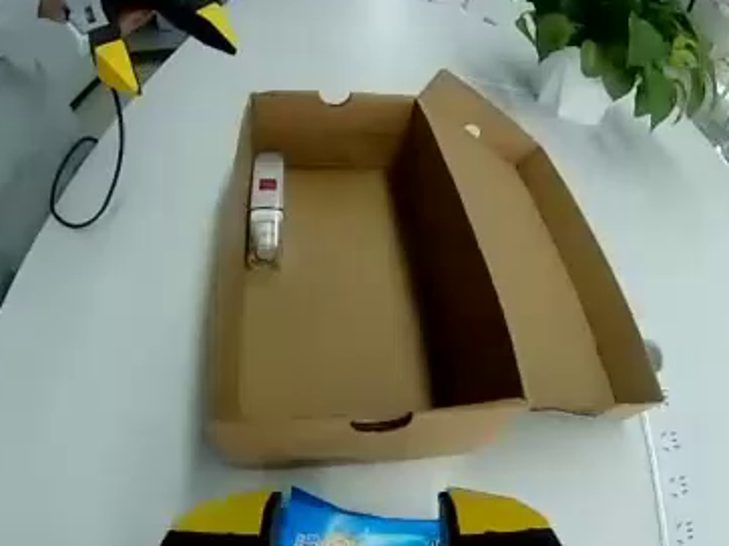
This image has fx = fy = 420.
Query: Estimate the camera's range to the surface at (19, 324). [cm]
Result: 26.7cm
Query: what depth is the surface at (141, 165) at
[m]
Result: 0.403m
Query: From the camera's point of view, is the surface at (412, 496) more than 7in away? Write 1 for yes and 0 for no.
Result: 1
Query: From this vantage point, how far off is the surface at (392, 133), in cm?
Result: 39.1cm
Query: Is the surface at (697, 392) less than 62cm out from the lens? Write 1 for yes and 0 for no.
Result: 1
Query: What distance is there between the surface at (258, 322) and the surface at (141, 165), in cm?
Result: 24.7cm
